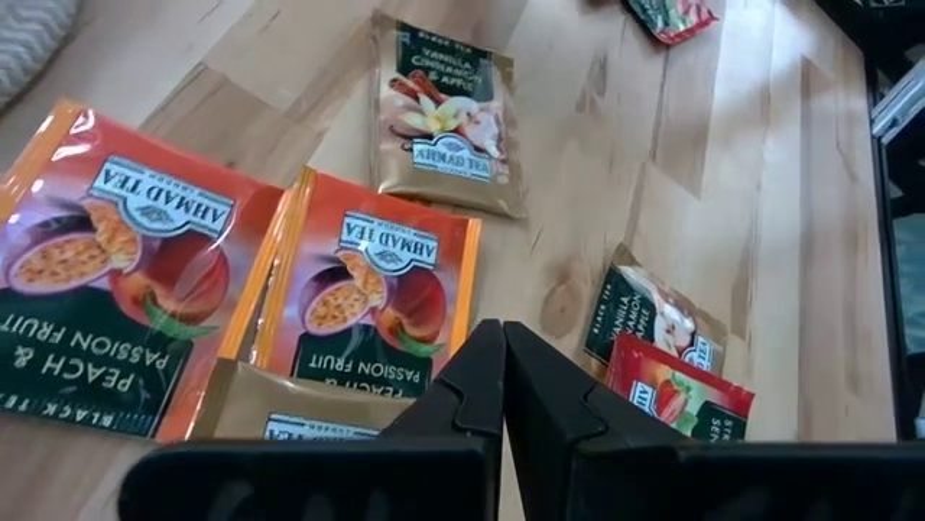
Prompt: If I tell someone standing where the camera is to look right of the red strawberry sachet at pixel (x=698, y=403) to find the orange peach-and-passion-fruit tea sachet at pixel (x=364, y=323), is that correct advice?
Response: no

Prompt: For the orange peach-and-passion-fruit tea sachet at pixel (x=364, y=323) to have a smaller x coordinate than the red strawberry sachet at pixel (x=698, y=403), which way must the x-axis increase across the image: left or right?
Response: right

